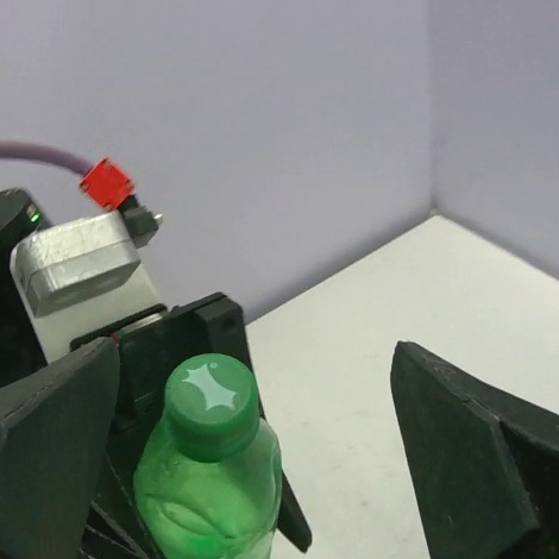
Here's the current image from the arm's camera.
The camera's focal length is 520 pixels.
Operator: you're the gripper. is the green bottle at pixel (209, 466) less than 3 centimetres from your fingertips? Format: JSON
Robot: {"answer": false}
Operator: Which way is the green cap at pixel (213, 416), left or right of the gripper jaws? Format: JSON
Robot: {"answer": "left"}
